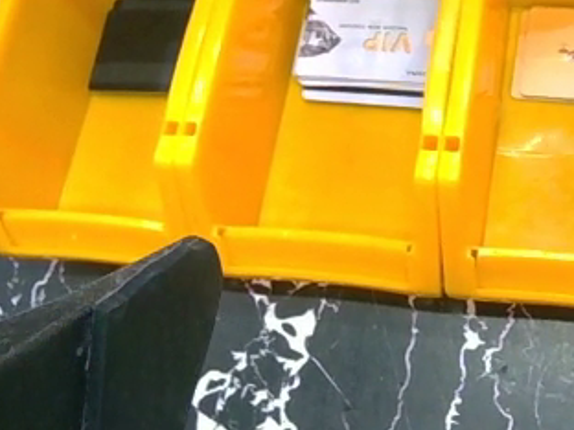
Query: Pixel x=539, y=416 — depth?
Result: 14.2 in.
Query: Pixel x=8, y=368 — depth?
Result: 3.7 in.
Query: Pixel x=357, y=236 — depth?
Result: 14.7 in.
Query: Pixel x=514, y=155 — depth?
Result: 15.7 in.
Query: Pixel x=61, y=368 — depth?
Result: 4.0 in.
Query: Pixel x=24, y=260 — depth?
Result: 19.2 in.
